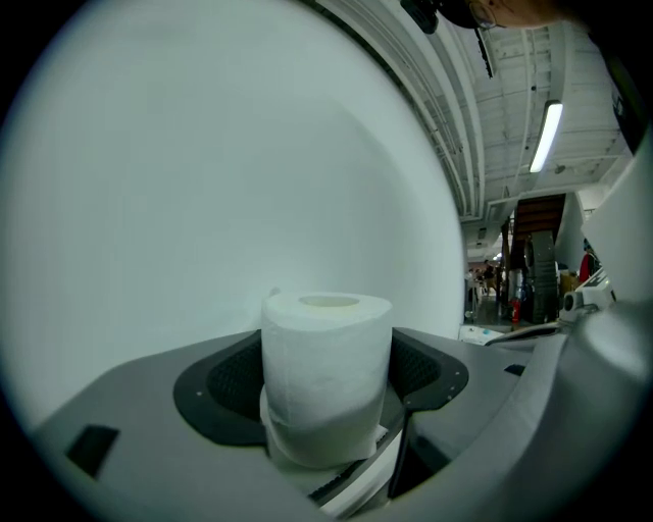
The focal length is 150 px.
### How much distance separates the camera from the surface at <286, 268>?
About 13.0 centimeters.

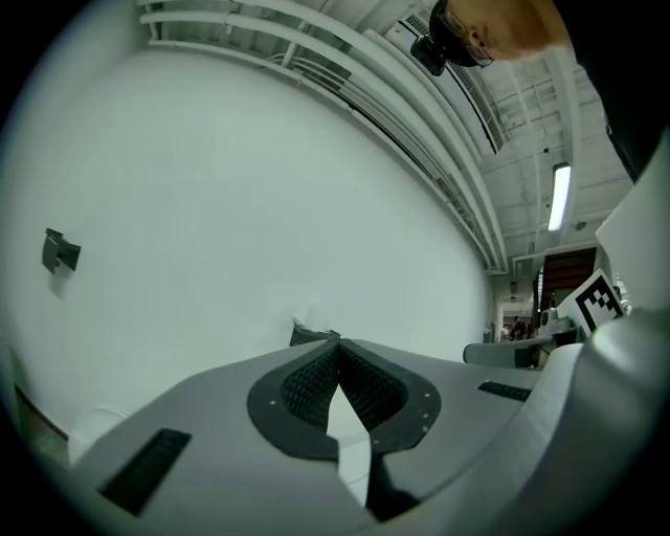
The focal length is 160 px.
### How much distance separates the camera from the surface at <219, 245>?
About 47.6 centimeters.

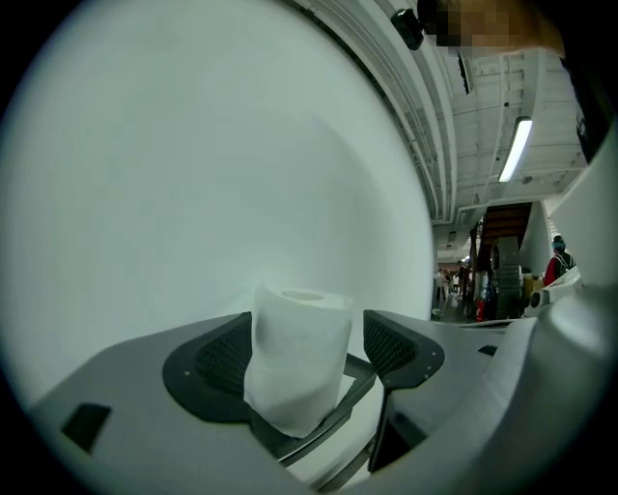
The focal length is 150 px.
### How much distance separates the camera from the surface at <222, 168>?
About 11.9 centimeters.

